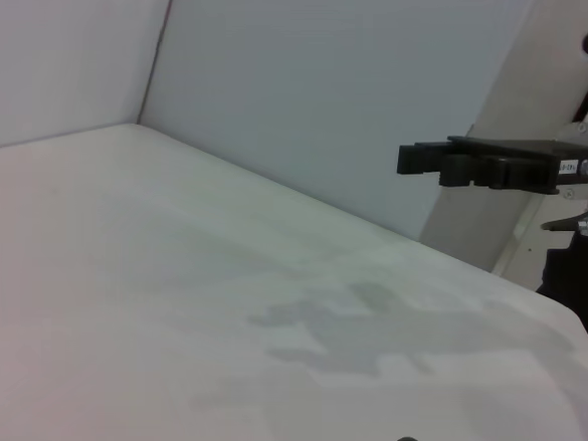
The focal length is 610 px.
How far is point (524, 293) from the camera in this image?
72.0cm

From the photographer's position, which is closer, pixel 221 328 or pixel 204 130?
pixel 221 328

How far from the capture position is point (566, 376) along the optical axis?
54.7 centimetres

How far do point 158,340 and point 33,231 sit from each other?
0.456ft

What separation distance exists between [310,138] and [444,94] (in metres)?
0.165

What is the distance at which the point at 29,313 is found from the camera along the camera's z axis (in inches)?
13.93

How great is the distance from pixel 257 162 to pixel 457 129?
0.805ft

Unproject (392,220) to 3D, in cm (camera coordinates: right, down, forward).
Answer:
(12.3, 0.0, 76.9)

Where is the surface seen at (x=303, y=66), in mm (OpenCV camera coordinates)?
(11, -183, 734)

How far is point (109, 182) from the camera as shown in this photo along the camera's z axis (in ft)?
1.893

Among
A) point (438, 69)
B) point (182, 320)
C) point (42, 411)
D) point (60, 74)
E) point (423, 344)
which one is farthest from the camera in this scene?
point (438, 69)

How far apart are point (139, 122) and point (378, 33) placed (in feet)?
1.041

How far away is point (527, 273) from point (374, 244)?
1.270 metres

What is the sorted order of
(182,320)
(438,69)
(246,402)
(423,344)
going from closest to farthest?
(246,402), (182,320), (423,344), (438,69)

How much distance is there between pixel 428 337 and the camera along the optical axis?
521 mm

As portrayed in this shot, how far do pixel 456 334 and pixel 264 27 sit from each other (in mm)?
415

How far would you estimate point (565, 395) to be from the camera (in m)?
0.512

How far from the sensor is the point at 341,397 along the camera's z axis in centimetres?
39.0

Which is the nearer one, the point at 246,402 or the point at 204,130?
the point at 246,402

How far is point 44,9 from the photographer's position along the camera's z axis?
0.522m

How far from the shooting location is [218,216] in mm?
600

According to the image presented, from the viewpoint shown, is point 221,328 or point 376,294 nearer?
point 221,328

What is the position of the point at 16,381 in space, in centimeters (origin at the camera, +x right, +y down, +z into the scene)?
(-13.7, 7.9, 30.1)
